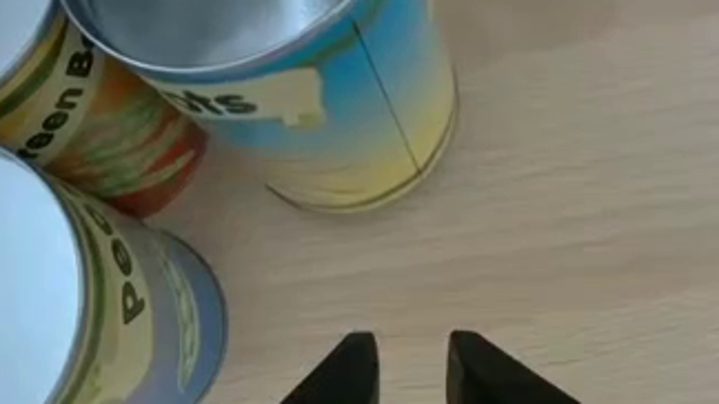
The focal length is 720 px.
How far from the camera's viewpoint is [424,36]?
169mm

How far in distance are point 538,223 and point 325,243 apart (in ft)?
0.219

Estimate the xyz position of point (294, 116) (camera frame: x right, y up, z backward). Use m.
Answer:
(-0.014, 0.018, -0.153)

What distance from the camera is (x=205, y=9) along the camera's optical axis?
5.45 inches

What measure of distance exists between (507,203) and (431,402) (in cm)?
6.6

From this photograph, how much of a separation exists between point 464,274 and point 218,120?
0.326 ft

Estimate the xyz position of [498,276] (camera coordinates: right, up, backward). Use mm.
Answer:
(42, -23, -221)

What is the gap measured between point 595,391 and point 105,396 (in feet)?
0.457

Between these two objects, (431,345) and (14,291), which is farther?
(431,345)

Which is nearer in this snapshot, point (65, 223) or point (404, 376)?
point (65, 223)

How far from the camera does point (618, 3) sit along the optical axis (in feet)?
0.783

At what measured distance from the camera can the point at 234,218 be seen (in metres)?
0.232

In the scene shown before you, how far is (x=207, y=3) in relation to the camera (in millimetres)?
139

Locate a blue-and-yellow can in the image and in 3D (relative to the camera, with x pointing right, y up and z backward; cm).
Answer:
[269, 7], at (-1.7, 3.6, -13.5)

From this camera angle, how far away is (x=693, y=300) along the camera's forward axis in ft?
0.708

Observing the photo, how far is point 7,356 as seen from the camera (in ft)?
0.442

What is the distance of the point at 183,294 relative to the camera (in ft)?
0.623

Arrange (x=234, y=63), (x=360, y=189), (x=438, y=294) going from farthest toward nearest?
(x=438, y=294)
(x=360, y=189)
(x=234, y=63)
